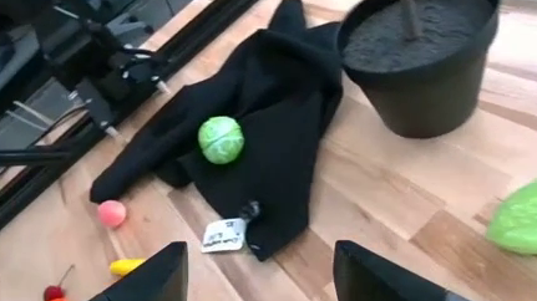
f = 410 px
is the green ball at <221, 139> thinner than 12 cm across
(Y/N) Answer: Y
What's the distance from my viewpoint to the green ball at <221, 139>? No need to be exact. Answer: 44 cm
